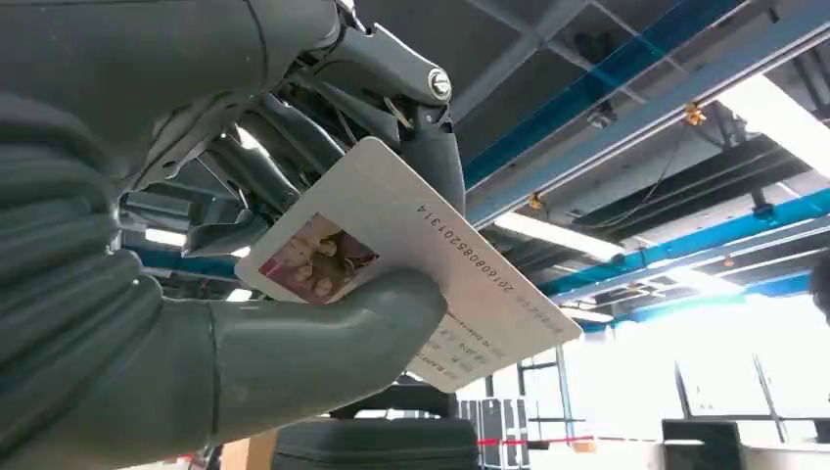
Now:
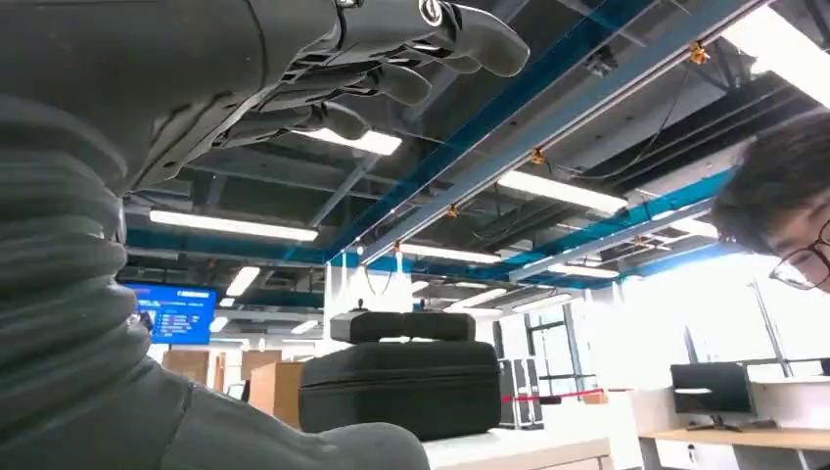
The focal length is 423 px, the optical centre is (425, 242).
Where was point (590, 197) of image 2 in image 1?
[586, 242]
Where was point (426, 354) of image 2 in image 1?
[403, 435]
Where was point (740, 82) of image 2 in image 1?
[736, 140]
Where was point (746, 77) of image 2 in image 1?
[741, 136]
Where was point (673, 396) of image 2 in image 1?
[664, 454]
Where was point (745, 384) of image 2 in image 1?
[737, 450]
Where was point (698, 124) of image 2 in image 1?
[694, 178]
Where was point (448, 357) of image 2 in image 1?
[426, 438]
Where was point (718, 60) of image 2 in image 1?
[716, 118]
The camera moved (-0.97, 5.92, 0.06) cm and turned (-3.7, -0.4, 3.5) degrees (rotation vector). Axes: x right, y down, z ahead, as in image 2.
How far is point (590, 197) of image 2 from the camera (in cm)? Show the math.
Same point in image 1: (586, 242)
Lens distortion: small
Without the rotation = (586, 242) rotated by (3.7, 0.4, -3.5) degrees = (589, 205)
Shift in y = 205 - 197 = 8 px, too small to triangulate
Estimated depth ~ 305.2 cm
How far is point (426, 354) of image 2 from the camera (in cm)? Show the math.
Same point in image 1: (403, 435)
Lens distortion: small
Without the rotation = (403, 435) rotated by (3.7, 0.4, -3.5) degrees = (417, 404)
Shift in y = 404 - 354 = 50 px
Pixels from centre = 404 - 242 = 162 px
Depth = (focal length * move down - pixels from centre * move ahead) / shift = (423 * 5.92 - 162 * 0.06) / 50 = (2504.16 - 9.72) / 50 = 2494.44 / 50 = 49.9 cm
